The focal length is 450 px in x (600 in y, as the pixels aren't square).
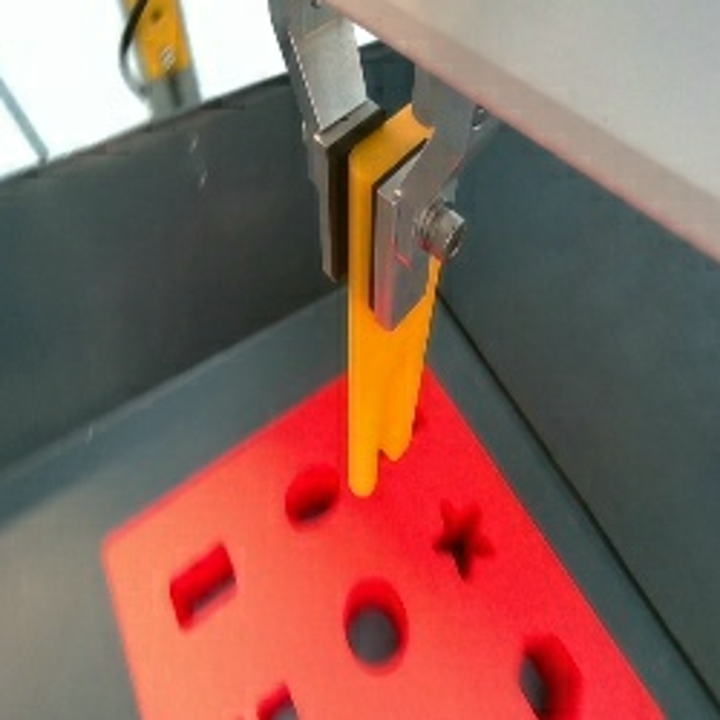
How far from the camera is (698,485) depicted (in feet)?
0.952

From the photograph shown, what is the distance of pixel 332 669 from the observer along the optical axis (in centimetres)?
23.9

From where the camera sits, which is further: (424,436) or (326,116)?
(424,436)

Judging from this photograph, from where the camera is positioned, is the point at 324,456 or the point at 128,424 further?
the point at 128,424

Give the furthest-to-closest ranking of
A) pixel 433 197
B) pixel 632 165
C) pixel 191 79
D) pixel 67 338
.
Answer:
pixel 191 79 > pixel 67 338 > pixel 433 197 > pixel 632 165

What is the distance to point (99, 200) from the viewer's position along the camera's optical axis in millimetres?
295

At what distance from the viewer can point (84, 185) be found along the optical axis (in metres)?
0.287

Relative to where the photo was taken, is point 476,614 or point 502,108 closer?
point 502,108

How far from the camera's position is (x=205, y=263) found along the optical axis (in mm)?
350

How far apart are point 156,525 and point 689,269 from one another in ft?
1.201

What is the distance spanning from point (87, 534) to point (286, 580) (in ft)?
0.536

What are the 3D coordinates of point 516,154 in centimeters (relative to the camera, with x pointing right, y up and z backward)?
(13.4, 13.2, -38.4)

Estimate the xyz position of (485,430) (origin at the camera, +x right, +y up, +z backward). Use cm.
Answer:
(10.1, -4.3, -36.4)

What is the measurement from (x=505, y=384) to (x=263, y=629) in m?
0.240

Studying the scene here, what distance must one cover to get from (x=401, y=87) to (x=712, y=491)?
0.310 m

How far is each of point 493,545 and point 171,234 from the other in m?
0.274

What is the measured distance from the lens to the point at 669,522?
298 mm

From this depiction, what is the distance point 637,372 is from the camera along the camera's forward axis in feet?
1.037

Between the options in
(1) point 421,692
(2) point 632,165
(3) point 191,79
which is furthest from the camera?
(3) point 191,79

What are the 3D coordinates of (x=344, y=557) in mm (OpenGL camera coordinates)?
(-10, -88, -266)

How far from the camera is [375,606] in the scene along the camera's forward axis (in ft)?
0.934

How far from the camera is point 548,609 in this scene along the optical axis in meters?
0.257
